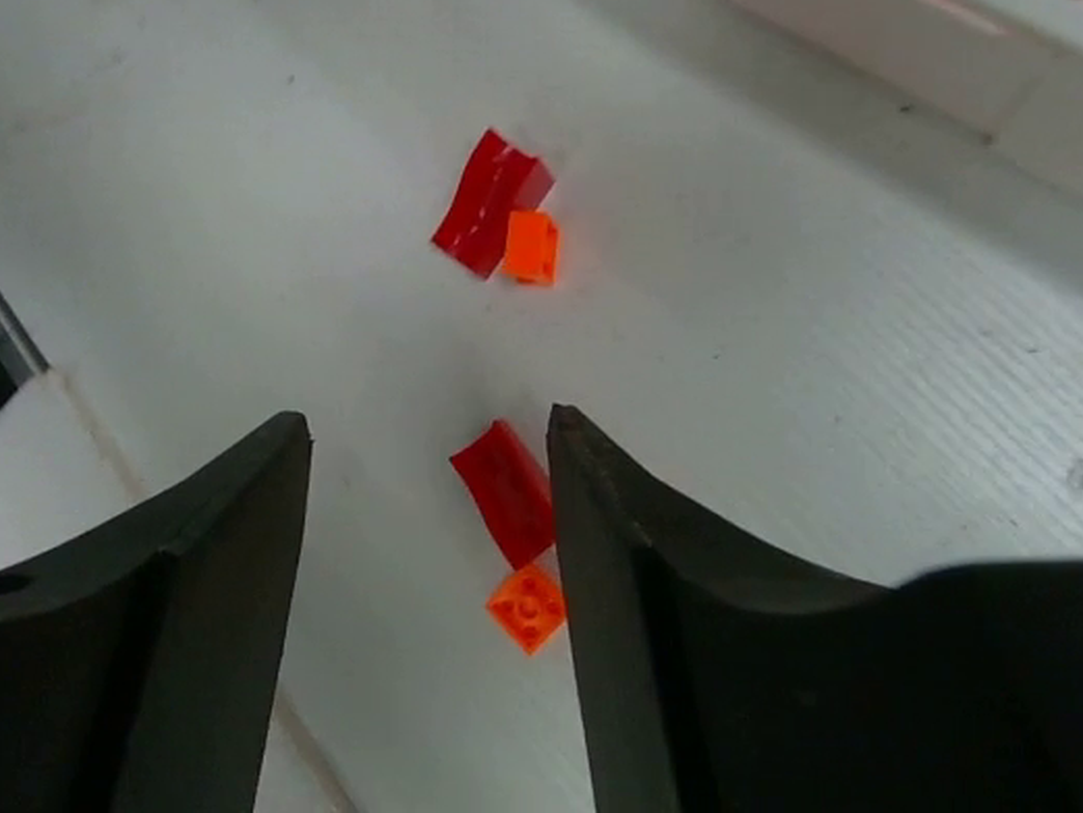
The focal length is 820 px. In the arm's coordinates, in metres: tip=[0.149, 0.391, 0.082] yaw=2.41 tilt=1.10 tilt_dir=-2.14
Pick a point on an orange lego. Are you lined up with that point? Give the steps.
Orange lego: pixel (528, 606)
Spot straight below the gripper: (503, 442)
Offset right in the picture ≈ 0.004 m
Offset up in the picture ≈ -0.039 m
Picture right, in the arm's axes = (cos(yaw), sin(yaw)) = (cos(2.41), sin(2.41)) = (-0.744, 0.668)
Picture up, in the arm's axes = (-sin(yaw), cos(yaw)) = (-0.668, -0.744)
Move = offset right × picture right + offset up × picture up = 0.004 × (-0.744, 0.668) + (-0.039) × (-0.668, -0.744) = (0.023, 0.032) m
Goal = tip + move = (0.149, 0.391) + (0.023, 0.032) = (0.172, 0.423) m
Distance to move = √(0.023² + 0.032²) = 0.039 m
Lined up (within 0.02 m)? 0.039 ≥ 0.02, so no
